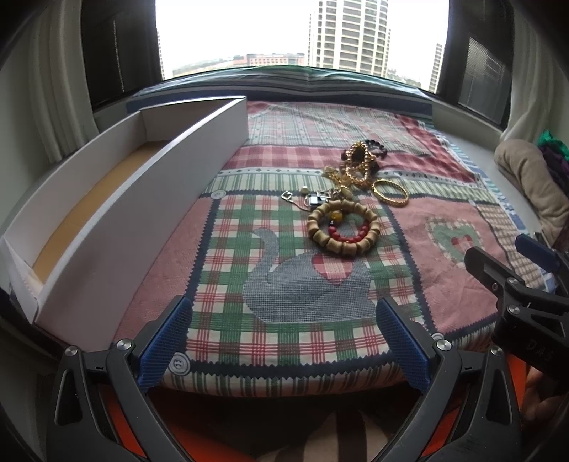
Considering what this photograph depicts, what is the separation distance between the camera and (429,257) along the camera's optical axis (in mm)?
234

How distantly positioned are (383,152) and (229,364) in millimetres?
447

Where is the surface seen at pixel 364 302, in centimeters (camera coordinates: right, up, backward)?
(8.1, -6.6, -20.0)

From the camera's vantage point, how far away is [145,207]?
0.199 m

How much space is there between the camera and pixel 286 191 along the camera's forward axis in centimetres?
31.5

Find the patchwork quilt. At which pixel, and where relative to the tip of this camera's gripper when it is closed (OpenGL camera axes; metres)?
(320, 320), offset (0.034, -0.042, -0.057)

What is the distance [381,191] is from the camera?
326 mm

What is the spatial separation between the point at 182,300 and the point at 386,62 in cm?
104.1

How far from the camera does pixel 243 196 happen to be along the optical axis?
0.305m

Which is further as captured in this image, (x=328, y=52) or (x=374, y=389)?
(x=328, y=52)

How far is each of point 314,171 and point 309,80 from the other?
0.467 metres

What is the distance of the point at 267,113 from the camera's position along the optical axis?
0.570 meters

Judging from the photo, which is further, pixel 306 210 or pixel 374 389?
pixel 306 210

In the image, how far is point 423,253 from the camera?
0.239m

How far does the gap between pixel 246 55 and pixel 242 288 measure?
87.2 cm

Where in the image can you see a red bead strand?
(350, 234)

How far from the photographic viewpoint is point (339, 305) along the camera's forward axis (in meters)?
0.198

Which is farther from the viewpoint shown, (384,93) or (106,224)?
(384,93)

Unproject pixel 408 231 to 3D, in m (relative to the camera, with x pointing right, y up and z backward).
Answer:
(0.169, 0.005, -0.262)
